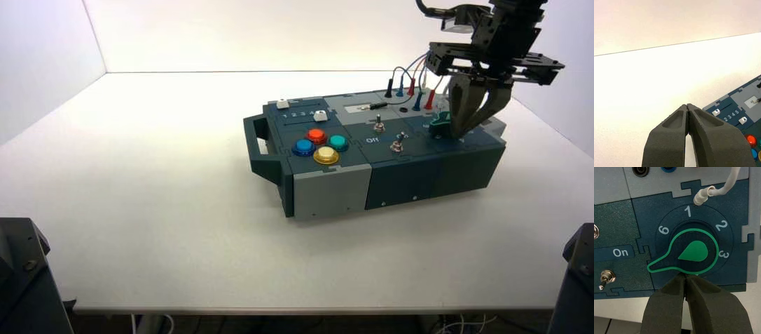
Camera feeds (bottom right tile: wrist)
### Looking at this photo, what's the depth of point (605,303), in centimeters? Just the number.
30.5

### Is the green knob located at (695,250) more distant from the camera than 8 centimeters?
yep

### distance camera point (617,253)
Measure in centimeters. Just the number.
15.5

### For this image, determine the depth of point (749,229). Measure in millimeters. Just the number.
132

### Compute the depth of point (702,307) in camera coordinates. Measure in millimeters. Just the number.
82

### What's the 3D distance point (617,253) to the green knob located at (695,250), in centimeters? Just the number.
8.4

